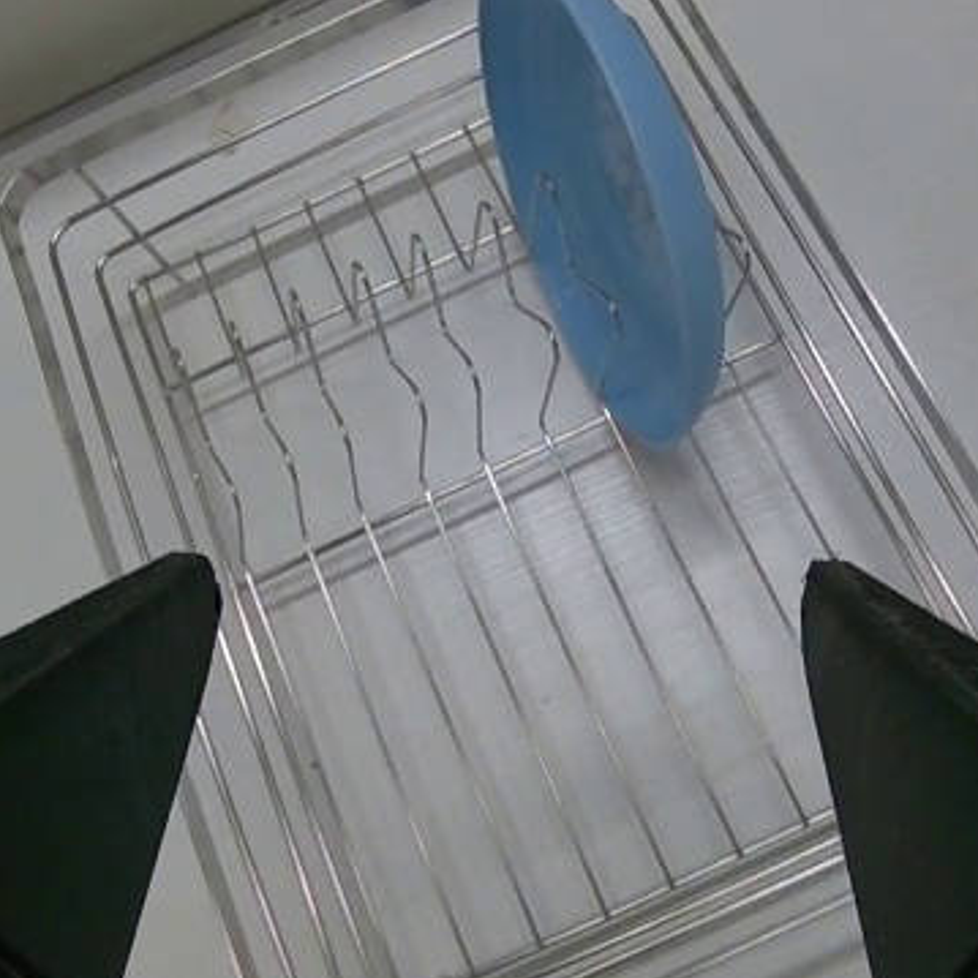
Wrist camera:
The sideways direction that takes the gripper toward the blue plate at x=606, y=192 is right.
The blue plate at x=606, y=192 is the target; the vertical direction the rack at x=510, y=794 needs to travel in the image is up.
